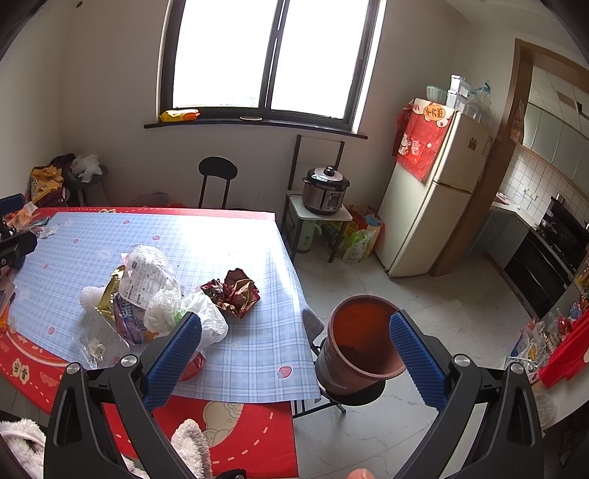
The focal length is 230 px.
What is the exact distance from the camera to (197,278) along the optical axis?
57.0 cm

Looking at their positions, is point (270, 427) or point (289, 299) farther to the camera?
point (289, 299)

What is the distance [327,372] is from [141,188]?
5.432 feet

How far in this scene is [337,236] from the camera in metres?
1.715

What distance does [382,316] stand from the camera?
2.140 ft

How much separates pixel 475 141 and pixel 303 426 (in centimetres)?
195.0

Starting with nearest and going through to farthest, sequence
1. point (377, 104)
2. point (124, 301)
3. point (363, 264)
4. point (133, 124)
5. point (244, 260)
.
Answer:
point (124, 301) → point (244, 260) → point (133, 124) → point (377, 104) → point (363, 264)

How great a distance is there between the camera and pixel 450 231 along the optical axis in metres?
1.599

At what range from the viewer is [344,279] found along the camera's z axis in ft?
5.590

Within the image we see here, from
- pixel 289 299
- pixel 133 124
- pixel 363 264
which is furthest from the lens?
pixel 363 264

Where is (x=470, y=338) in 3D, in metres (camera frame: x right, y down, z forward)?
(1.443, 0.799, 1.356)

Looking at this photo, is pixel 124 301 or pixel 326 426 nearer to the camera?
pixel 124 301

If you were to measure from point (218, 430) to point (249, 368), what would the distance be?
146 millimetres

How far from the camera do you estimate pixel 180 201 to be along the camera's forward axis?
5.174 feet

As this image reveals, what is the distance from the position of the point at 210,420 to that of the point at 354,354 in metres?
0.559

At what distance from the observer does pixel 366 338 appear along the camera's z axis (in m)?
0.697

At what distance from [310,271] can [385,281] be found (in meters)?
0.624

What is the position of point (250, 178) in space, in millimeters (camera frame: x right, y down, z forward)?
(-322, -445, 1642)

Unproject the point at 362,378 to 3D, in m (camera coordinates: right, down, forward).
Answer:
(0.167, 0.340, 0.476)

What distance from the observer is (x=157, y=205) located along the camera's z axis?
145.3cm

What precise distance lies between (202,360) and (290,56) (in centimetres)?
175.5

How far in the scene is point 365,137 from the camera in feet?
5.292
